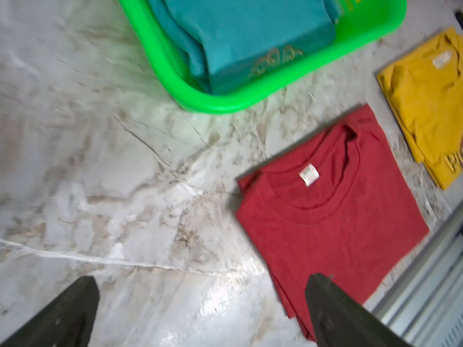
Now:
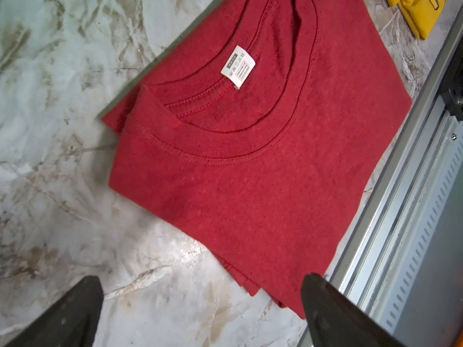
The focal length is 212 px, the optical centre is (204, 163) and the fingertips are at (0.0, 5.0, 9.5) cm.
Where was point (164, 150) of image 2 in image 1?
[264, 205]
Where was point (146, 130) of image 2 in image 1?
[258, 192]
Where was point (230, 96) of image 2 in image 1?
[301, 189]
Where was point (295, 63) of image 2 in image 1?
[342, 181]
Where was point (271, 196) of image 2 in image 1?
[315, 254]
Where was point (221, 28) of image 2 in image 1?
[303, 153]
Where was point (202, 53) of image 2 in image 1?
[291, 162]
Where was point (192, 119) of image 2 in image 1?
[280, 194]
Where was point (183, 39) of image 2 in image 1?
[283, 154]
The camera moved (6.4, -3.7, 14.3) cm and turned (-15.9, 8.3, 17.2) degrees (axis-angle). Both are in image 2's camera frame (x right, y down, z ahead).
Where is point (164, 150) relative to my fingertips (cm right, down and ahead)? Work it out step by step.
Same point in image 1: (264, 205)
Lens distortion: small
With the camera's turn undone = (264, 205) rotated by (15.9, -8.3, -17.2) degrees = (233, 132)
Disparity in x = 233 - 164 = 69 px
Pixels from centre = 233 - 204 = 29 px
Depth = (focal length · move right - pixels from centre · move ahead) / disparity = (212 · 6.4 - 29 · 14.3) / 69 = (1356.8 - 414.7) / 69 = 942.1 / 69 = 13.7 cm
Right of the camera = (x - centre x) · depth / focal length = (164 - 204) · 13.7 / 212 = -2.6 cm
Down from the camera = (y - centre y) · depth / focal length = (150 - 163) · 13.7 / 212 = -0.8 cm
Offset = (right, down, depth) - fingertips = (-2.6, -0.8, 13.7) - (0.0, 5.0, 9.5) = (-2.6, -5.8, 4.2) cm
Between the fingers? no
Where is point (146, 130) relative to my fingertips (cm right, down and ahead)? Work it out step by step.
Same point in image 1: (258, 192)
Lens distortion: small
With the camera's turn undone = (258, 192) rotated by (15.9, -8.3, -17.2) degrees = (224, 121)
Disparity in x = 224 - 146 = 78 px
Pixels from centre = 224 - 204 = 20 px
Depth = (focal length · move right - pixels from centre · move ahead) / disparity = (212 · 6.4 - 20 · 14.3) / 78 = (1356.8 - 286) / 78 = 1070.8 / 78 = 13.7 cm
Right of the camera = (x - centre x) · depth / focal length = (146 - 204) · 13.7 / 212 = -3.7 cm
Down from the camera = (y - centre y) · depth / focal length = (130 - 163) · 13.7 / 212 = -2.1 cm
Offset = (right, down, depth) - fingertips = (-3.7, -2.1, 13.7) - (0.0, 5.0, 9.5) = (-3.7, -7.1, 4.2) cm
Between the fingers? no
